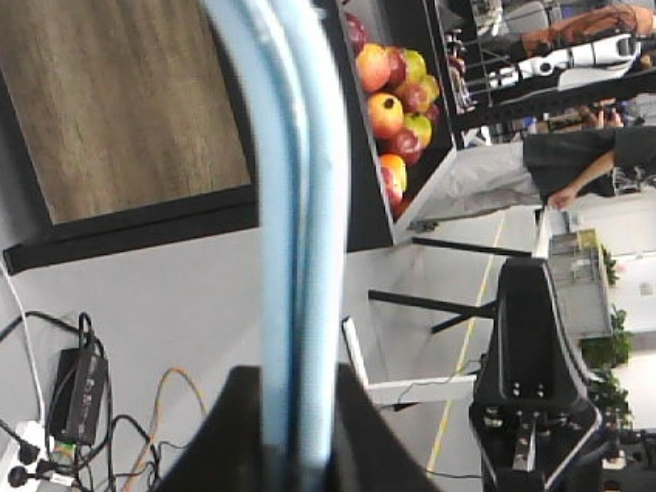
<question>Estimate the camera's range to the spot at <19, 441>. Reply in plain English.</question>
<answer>That's 1.31 m.</answer>
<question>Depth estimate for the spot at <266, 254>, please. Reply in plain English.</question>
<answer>The camera is 0.09 m from the spot at <266, 254>.</answer>
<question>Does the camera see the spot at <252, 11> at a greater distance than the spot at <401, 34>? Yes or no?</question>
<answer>No.</answer>
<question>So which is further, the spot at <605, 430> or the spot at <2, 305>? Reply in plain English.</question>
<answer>The farther one is the spot at <2, 305>.</answer>
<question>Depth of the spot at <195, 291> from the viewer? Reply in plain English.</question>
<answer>The camera is 2.06 m from the spot at <195, 291>.</answer>
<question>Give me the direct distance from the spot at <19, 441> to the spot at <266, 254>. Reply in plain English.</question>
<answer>I'd say 1.37 m.</answer>
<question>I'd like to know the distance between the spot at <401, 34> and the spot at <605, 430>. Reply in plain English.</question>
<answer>Approximately 1.30 m.</answer>
